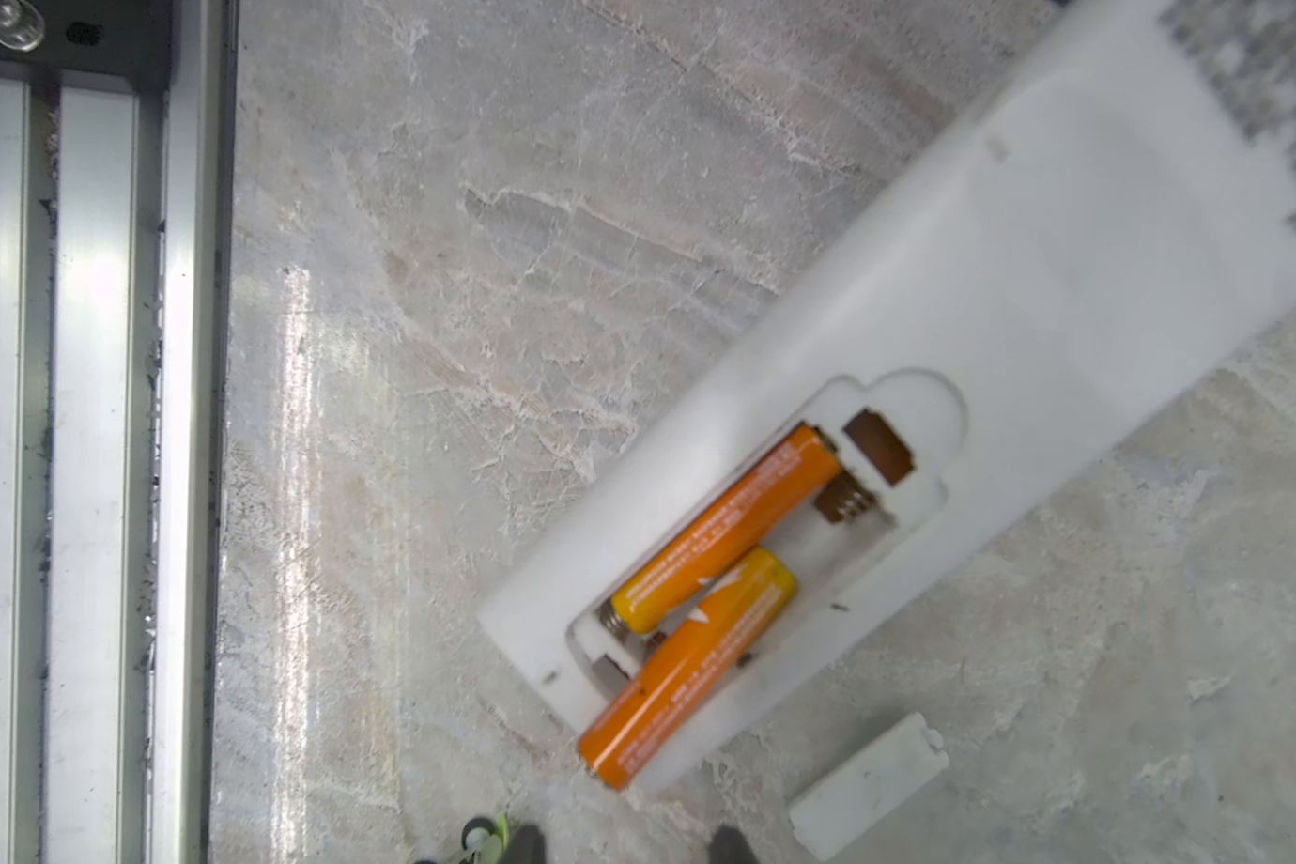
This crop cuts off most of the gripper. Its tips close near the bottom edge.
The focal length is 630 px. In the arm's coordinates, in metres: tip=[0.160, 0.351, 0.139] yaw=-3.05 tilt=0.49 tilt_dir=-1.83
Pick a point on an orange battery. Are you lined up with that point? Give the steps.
Orange battery: at (753, 589)
Going straight down, the gripper lands at: (554, 654)
Error right in the picture ≈ 0.021 m
Error up in the picture ≈ 0.037 m
Picture right, in the arm's axes = (cos(yaw), sin(yaw)) = (cos(-3.05), sin(-3.05)) = (-0.996, -0.091)
Picture up, in the arm's axes = (-sin(yaw), cos(yaw)) = (0.091, -0.996)
Move = error right * picture right + error up * picture up = 0.021 * (-0.996, -0.091) + 0.037 * (0.091, -0.996) = (-0.018, -0.039) m
Target = tip + move = (0.160, 0.351) + (-0.018, -0.039) = (0.142, 0.312) m
Length of the move = sqrt((-0.018)^2 + (-0.039)^2) = 0.043 m
Lined up (within 0.02 m)? 0.043 >= 0.02, so no
